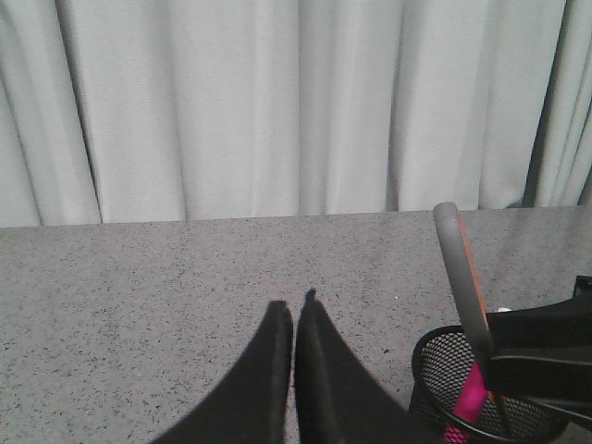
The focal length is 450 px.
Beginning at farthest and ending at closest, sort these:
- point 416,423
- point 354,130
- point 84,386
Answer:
point 354,130, point 84,386, point 416,423

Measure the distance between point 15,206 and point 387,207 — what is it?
19.77 inches

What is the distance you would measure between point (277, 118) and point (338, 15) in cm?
14.4

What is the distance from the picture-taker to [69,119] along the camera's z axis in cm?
52.6

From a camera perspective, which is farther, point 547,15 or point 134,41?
point 547,15

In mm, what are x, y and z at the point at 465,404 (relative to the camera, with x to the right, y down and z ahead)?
(104, 124, 284)

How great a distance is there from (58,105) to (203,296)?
269 mm

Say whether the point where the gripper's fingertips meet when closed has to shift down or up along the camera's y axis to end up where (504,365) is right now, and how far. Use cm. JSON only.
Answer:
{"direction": "down", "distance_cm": 4.7}

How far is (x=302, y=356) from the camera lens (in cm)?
9.2

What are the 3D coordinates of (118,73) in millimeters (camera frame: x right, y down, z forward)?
(-199, -145, 513)

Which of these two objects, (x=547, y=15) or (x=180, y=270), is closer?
(x=180, y=270)

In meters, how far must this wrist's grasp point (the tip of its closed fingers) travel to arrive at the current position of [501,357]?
0.155

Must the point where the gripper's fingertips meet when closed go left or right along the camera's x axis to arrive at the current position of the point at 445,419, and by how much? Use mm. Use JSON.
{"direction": "right", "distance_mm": 82}

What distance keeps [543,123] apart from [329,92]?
363mm

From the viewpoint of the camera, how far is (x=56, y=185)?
56.4cm

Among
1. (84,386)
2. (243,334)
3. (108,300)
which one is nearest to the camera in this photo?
(84,386)

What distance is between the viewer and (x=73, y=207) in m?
0.577

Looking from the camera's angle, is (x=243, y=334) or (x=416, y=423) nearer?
(x=416, y=423)

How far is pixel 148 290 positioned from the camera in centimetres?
47.7

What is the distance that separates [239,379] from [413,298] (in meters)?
0.449

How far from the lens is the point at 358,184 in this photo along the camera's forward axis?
657 mm

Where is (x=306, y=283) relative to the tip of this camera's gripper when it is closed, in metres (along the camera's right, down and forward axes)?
(0.012, 0.056, 0.392)

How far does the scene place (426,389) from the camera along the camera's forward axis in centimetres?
26.1

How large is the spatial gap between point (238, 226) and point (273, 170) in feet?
0.290

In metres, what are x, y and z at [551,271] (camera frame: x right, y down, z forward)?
(0.314, 0.084, 0.567)

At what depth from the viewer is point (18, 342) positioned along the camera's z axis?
402mm

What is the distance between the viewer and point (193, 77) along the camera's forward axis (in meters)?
0.571
